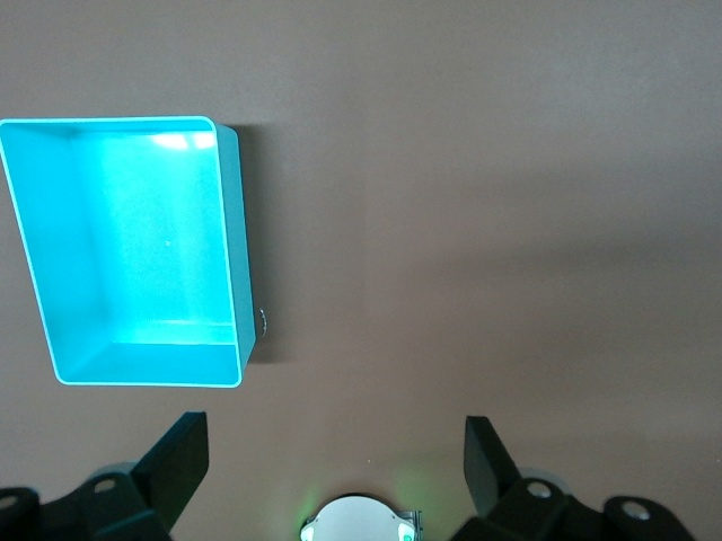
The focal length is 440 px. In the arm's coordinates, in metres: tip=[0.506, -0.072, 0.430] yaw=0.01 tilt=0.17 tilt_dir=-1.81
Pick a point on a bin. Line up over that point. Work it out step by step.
Bin: at (231, 249)
Going straight down, the gripper lands at: (370, 239)
Error right in the image ~ -0.169 m
Error up in the image ~ 0.000 m
Image right, in the arm's axes = (cos(yaw), sin(yaw)) = (cos(0.01), sin(0.01)) = (1.000, 0.010)
Image up, in the arm's axes = (-sin(yaw), cos(yaw)) = (-0.010, 1.000)
Move = error right * image right + error up * image up = -0.169 * (1.000, 0.010) + 0.000 * (-0.010, 1.000) = (-0.169, -0.002) m
New position = tip + move = (0.506, -0.072) + (-0.169, -0.002) = (0.337, -0.074) m
Length of the move = sqrt((-0.169)**2 + (-0.002)**2) = 0.169 m
Already lined up (within 0.02 m)? 0.169 >= 0.02, so no
